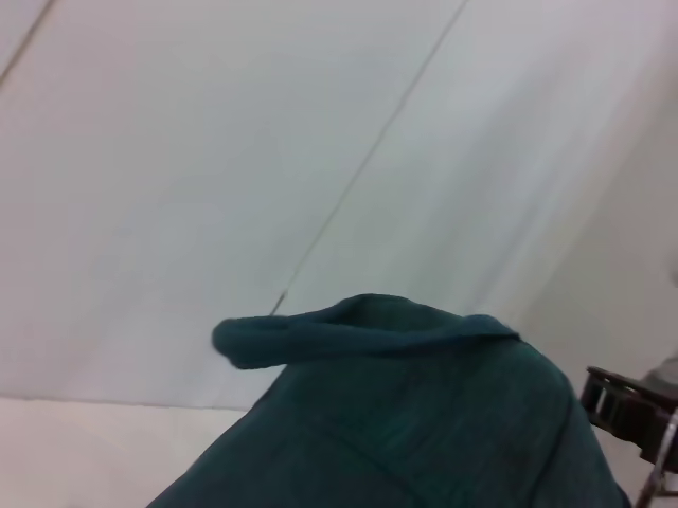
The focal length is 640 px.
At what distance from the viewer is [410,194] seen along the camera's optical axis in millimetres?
811

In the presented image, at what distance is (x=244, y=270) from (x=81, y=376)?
173 mm

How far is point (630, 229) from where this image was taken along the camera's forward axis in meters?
1.676

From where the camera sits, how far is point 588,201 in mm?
1590

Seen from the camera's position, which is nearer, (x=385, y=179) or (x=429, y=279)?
(x=385, y=179)

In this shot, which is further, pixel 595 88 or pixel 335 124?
pixel 595 88

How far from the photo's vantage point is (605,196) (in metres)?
1.703

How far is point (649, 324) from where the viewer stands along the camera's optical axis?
1.628m

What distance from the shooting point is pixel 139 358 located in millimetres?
563

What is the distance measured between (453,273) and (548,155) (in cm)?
28.7

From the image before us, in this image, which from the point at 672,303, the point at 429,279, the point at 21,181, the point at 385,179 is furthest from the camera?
the point at 672,303

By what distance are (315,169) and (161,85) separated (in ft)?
0.692

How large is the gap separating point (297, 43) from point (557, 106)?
2.209 feet

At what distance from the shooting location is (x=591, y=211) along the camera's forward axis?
1.668 m

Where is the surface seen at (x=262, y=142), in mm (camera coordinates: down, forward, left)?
(-99, 552, 60)

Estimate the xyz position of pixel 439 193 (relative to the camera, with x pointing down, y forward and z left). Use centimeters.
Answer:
(-8.7, 87.5, -14.5)

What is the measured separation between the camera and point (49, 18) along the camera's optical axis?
0.367 metres
